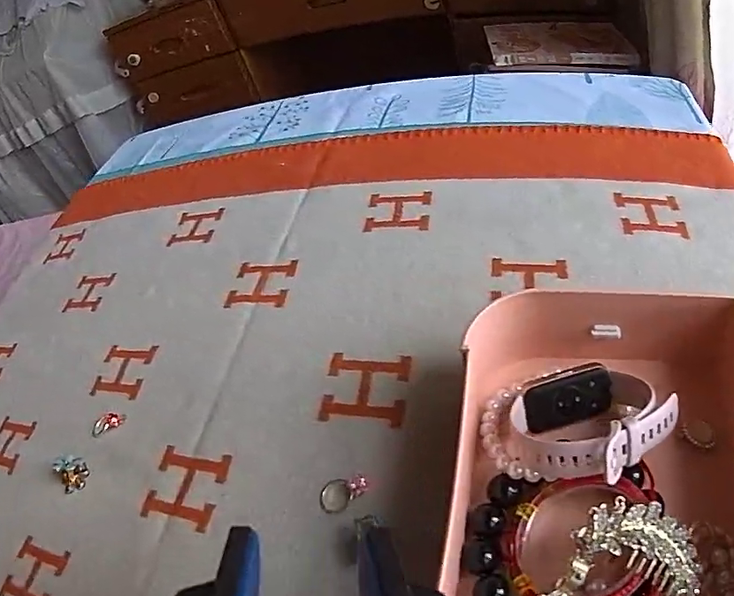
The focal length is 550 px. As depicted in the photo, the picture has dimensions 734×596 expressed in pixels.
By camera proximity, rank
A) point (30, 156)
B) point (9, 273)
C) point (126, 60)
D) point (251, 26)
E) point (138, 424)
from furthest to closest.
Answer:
point (30, 156) > point (126, 60) > point (251, 26) > point (9, 273) > point (138, 424)

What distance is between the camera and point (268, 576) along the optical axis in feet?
0.715

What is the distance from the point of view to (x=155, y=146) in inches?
24.06

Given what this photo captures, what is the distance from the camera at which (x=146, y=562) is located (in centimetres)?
23.4

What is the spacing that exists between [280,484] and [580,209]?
25.8 centimetres

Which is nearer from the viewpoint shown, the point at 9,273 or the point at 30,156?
the point at 9,273

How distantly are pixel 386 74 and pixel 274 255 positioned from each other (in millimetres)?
1113

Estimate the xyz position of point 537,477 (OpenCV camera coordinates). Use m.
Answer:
(0.070, 0.069, 0.202)

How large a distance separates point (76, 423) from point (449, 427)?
24.4 centimetres

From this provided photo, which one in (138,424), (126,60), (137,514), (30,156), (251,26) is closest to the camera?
(137,514)

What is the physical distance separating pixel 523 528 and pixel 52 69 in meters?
1.520

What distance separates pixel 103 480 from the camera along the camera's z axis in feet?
0.910

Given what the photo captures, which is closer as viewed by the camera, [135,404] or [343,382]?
[343,382]

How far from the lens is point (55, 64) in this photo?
119.6 cm

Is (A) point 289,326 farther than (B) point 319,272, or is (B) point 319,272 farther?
(B) point 319,272

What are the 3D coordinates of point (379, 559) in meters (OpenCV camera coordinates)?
(0.003, 0.052, 0.100)

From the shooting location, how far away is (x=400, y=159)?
1.411 ft

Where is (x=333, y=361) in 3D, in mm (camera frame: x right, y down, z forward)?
(-18, 35, 299)

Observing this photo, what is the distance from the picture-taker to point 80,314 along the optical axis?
15.81 inches

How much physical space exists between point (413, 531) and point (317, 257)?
0.203 m

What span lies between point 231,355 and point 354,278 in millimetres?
91

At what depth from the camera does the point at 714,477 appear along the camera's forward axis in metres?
0.199

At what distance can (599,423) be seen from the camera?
230mm
